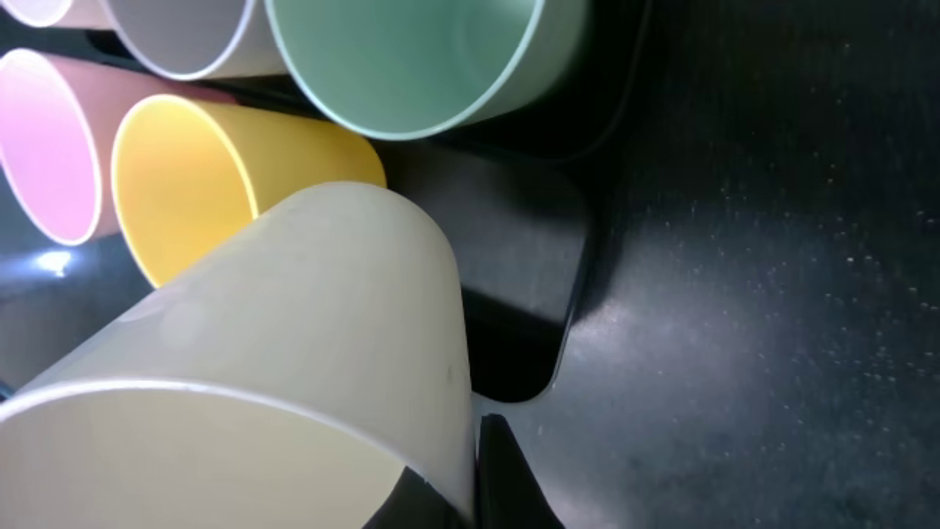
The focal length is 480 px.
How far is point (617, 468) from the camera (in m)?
0.207
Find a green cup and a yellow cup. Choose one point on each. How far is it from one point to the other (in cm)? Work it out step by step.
Green cup: at (409, 66), depth: about 15.0 cm
Yellow cup: at (288, 153), depth: about 15.9 cm
Difference across the image: about 4.8 cm
Depth difference = 15.9 - 15.0 = 0.9 cm
Total distance = sqrt(difference across the image^2 + depth difference^2) = sqrt(4.8^2 + 0.9^2) = 4.9 cm
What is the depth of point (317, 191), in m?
0.126
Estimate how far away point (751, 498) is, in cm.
18.5
